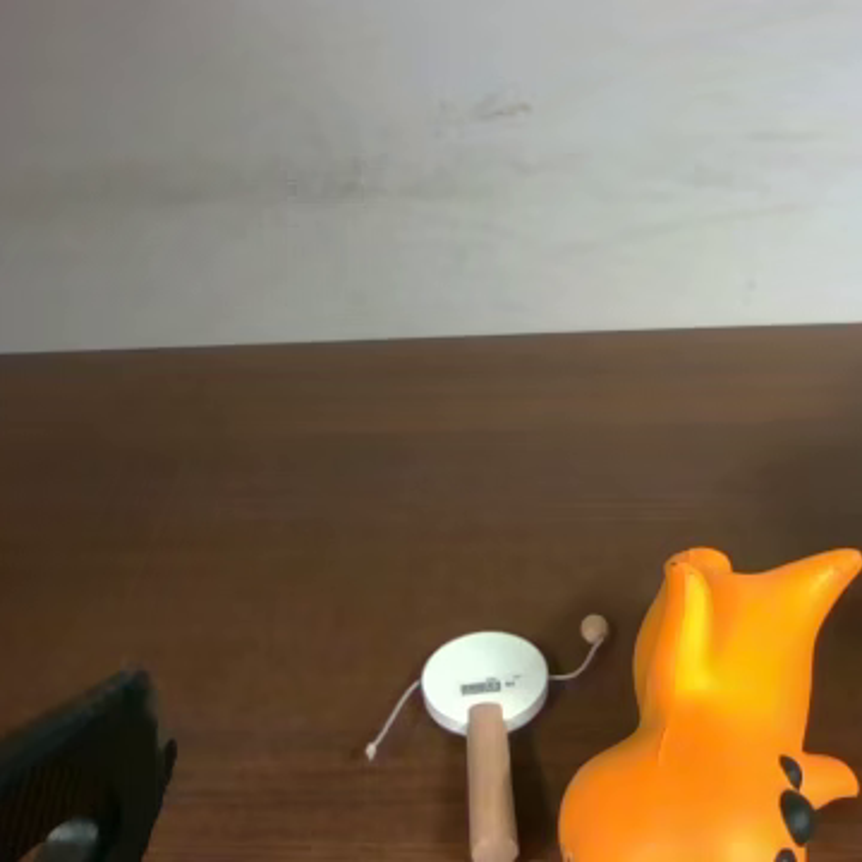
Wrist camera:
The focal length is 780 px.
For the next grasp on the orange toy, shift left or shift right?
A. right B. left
A. right
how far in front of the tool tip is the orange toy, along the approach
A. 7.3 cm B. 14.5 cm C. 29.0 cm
A. 7.3 cm
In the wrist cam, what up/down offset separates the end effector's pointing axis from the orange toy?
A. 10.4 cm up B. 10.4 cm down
B. 10.4 cm down
